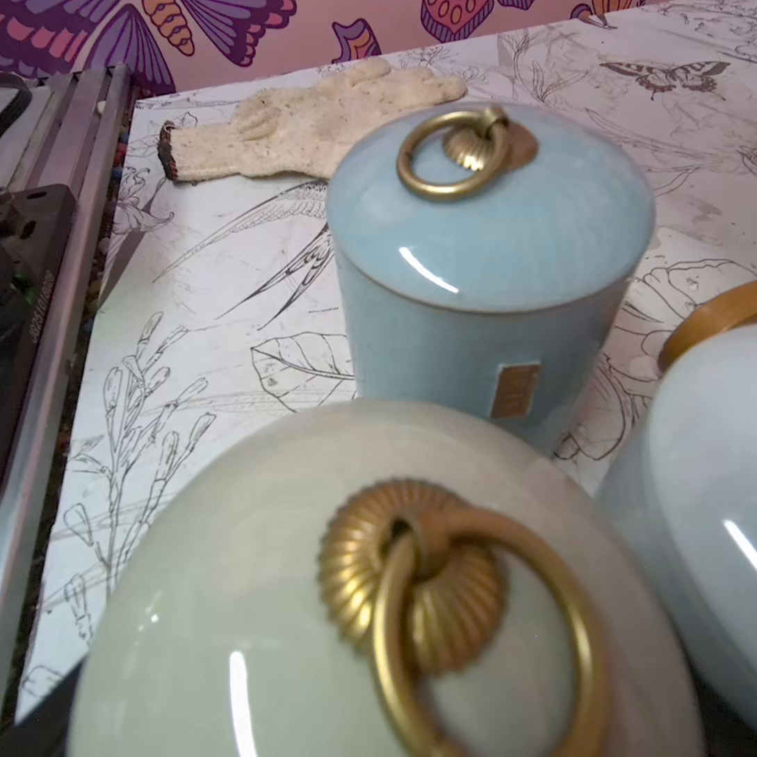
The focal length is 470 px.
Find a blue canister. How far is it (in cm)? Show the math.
Pixel: (493, 210)
Opposite edges: (327, 213), (619, 305)
Size in the image = √((619 - 327)² + (305 - 213)²) = 306 px
Real size ≈ 7.0 cm
Depth = focal length × real size / size in the image = 470 × 7.0 / 306 = 10.8 cm
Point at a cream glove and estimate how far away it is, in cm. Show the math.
Pixel: (294, 129)
Opposite edges: (167, 172), (463, 84)
Size in the image = √((463 - 167)² + (172 - 84)²) = 309 px
Real size ≈ 22.3 cm
Depth = focal length × real size / size in the image = 470 × 22.3 / 309 = 33.9 cm
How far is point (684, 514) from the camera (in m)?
0.074
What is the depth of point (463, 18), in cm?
49.4
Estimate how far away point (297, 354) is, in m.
0.201
